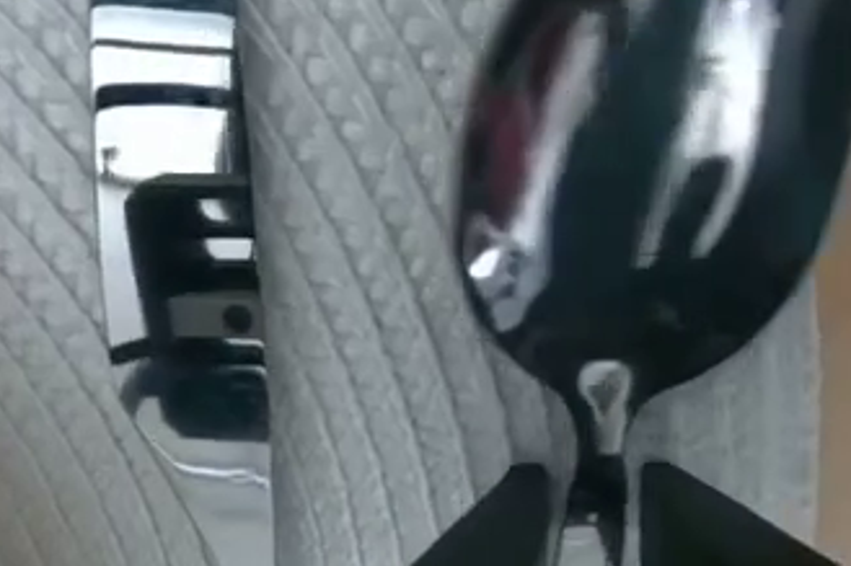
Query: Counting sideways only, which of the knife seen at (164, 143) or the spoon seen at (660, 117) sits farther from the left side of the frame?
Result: the spoon
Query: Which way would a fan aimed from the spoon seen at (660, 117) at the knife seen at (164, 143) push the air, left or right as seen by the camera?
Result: left
